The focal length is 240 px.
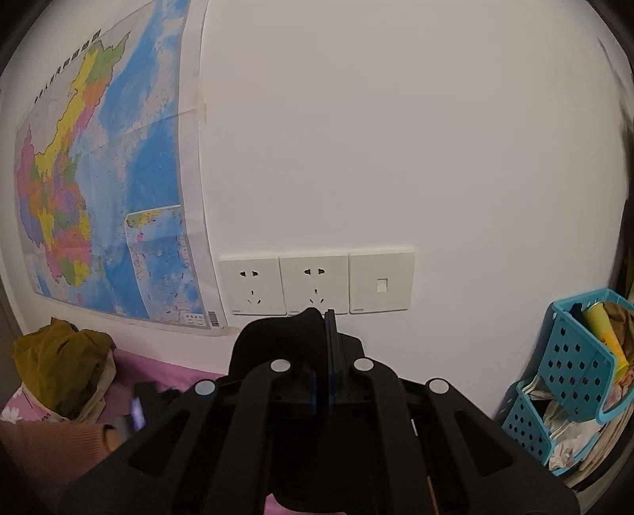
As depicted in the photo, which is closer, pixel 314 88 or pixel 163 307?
pixel 314 88

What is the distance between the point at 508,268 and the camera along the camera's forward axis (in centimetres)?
29.0

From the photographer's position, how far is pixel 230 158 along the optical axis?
252mm

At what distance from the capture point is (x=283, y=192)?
0.263 m

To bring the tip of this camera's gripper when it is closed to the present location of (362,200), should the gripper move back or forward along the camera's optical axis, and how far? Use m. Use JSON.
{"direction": "forward", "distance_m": 0.134}

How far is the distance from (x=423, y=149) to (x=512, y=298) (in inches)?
11.56

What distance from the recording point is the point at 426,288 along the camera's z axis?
30.1 centimetres

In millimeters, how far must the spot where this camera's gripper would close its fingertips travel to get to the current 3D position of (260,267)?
175

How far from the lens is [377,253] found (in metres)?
0.278

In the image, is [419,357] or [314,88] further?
[419,357]

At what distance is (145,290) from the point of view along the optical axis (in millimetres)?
312

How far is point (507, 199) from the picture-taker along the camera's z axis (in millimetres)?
254

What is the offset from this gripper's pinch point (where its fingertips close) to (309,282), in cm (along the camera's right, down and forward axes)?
(-1.1, -0.8, 16.3)

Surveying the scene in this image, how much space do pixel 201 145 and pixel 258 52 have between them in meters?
0.137

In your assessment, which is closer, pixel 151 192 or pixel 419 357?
pixel 151 192

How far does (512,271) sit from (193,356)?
1.867 feet

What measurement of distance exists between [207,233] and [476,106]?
38.1 cm

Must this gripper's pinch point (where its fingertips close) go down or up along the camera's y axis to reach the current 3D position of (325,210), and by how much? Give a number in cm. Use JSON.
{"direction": "up", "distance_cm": 8.9}

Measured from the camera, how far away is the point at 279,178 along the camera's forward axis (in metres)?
0.258

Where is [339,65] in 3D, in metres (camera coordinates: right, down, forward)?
(0.026, -0.220, 0.213)

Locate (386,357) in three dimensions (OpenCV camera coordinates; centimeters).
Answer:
(10.7, 15.5, 34.8)

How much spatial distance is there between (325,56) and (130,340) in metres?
0.629

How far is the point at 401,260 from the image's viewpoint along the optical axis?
0.281m

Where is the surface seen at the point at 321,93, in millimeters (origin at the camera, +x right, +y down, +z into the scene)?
(5, -183, 226)

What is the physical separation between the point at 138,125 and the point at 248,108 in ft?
0.552
